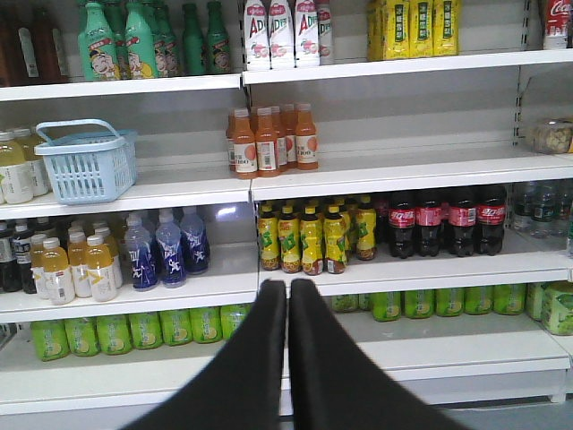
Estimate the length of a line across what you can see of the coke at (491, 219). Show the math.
Physical size ≈ 7.8 cm
Edge pixels: (477, 218), (504, 220)
Size in the image = √((504 − 477)² + (220 − 218)²) = 27 px
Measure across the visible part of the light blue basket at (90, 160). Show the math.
Physical size ≈ 23.8 cm
Edge pixels: (45, 164), (134, 158)
Size in the image = √((134 − 45)² + (164 − 158)²) = 89 px
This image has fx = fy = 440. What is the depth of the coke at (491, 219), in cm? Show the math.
Depth = focal length × physical size ÷ size in the image = 440 × 7.8 ÷ 27 = 127.1 cm
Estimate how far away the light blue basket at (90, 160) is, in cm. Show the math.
Depth = focal length × physical size ÷ size in the image = 440 × 23.8 ÷ 89 = 117.7 cm
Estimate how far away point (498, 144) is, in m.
1.500
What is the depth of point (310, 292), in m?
0.107
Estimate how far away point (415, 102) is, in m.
1.463
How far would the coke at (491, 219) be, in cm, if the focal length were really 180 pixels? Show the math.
Depth = focal length × physical size ÷ size in the image = 180 × 7.8 ÷ 27 = 52.0 cm
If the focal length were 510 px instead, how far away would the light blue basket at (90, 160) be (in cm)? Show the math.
Depth = focal length × physical size ÷ size in the image = 510 × 23.8 ÷ 89 = 136.4 cm
